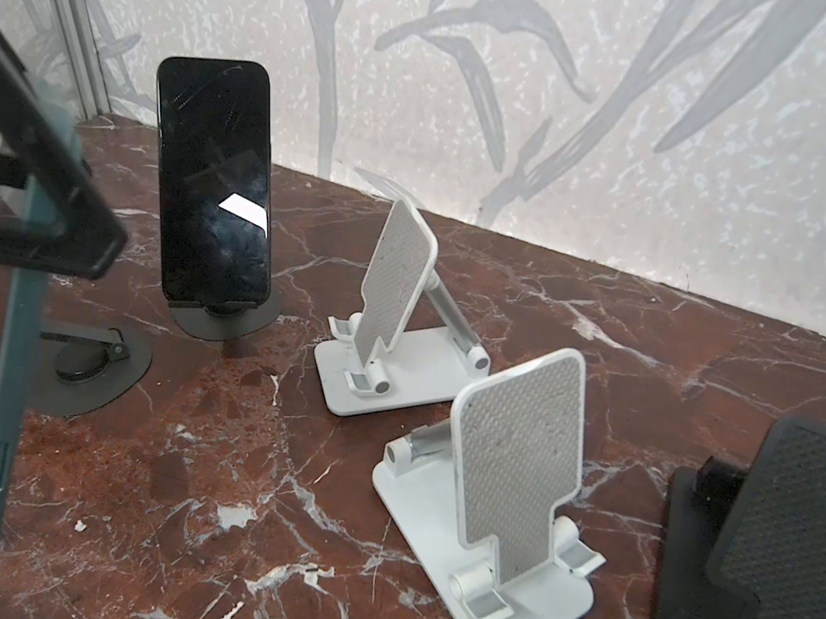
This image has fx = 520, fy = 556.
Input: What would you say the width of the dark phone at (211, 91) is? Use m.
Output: Probably around 0.070 meters.
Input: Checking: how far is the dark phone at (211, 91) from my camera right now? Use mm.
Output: The dark phone at (211, 91) sits about 332 millimeters away.
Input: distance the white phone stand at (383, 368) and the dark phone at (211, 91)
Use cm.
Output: My estimate is 20.0 centimeters.
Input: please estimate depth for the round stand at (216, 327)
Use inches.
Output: The camera is 15.1 inches from the round stand at (216, 327).
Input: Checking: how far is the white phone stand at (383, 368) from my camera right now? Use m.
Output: 0.316 meters from the camera.
